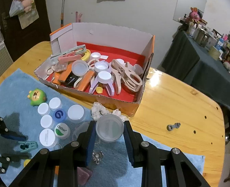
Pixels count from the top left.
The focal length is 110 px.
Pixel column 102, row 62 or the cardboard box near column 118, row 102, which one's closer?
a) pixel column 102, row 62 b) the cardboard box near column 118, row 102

b

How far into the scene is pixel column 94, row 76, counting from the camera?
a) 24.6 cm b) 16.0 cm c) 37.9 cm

a

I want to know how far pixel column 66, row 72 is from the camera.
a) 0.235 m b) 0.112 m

a

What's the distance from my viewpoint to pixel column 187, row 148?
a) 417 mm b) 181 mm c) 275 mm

b

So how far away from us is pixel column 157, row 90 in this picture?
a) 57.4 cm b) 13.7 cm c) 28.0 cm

c

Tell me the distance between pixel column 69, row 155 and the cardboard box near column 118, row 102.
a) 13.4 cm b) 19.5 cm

a

